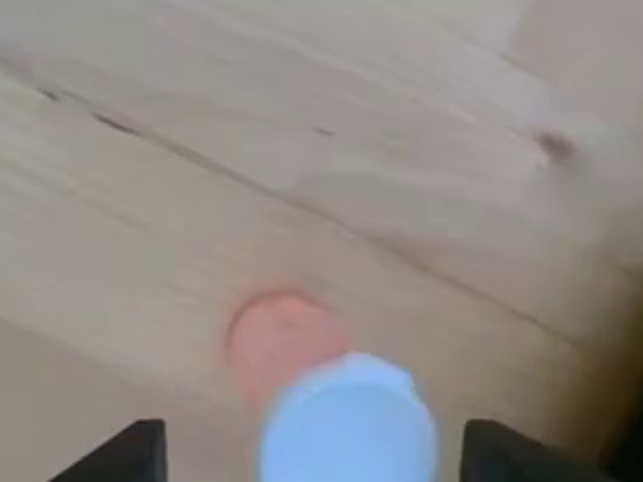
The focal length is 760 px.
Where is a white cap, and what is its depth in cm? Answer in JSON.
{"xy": [350, 429], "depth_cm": 11.0}
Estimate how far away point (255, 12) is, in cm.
15.0
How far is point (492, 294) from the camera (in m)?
0.17
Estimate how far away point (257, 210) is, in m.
0.16
